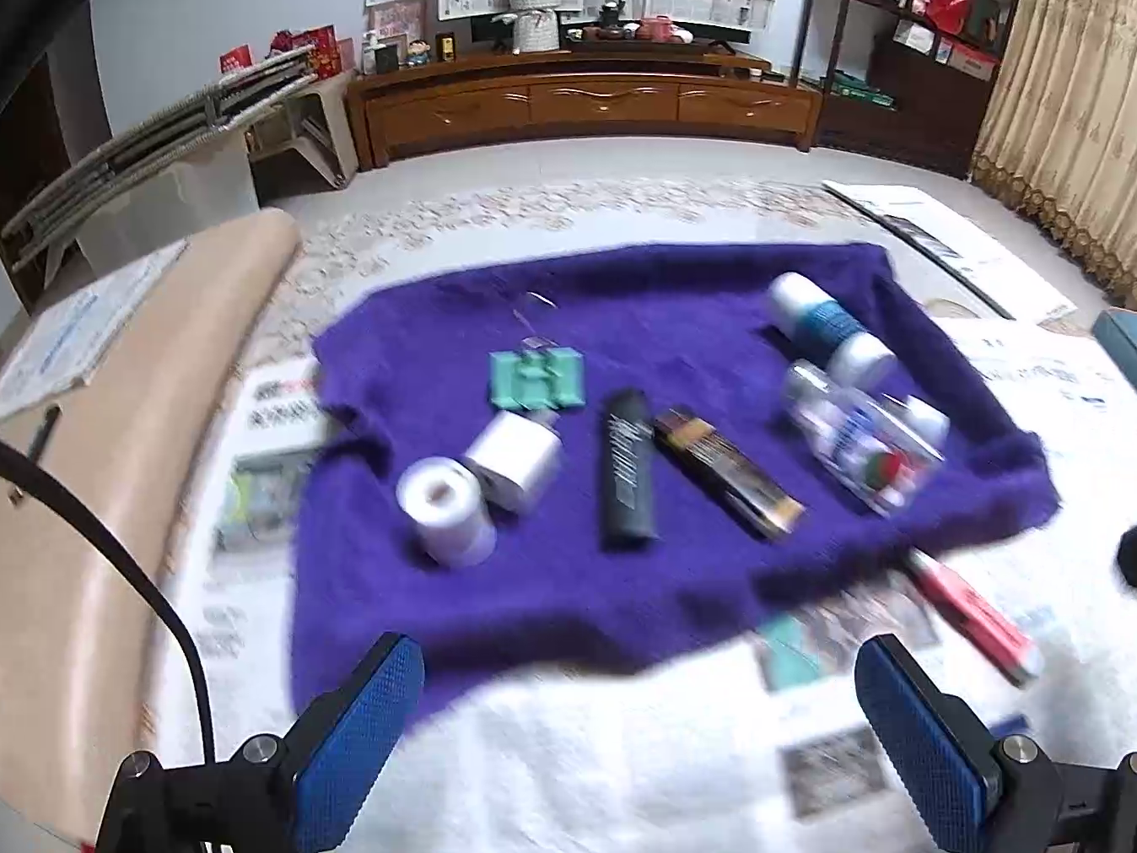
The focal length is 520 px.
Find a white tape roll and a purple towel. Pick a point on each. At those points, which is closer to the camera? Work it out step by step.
White tape roll: pixel (439, 495), depth ≈ 18.5 cm
Purple towel: pixel (673, 324), depth ≈ 29.3 cm
Comparison: 18.5 < 29.3
Closer: white tape roll
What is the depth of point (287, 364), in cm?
27.0
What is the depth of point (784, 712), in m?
0.18
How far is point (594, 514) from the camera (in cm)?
21.6
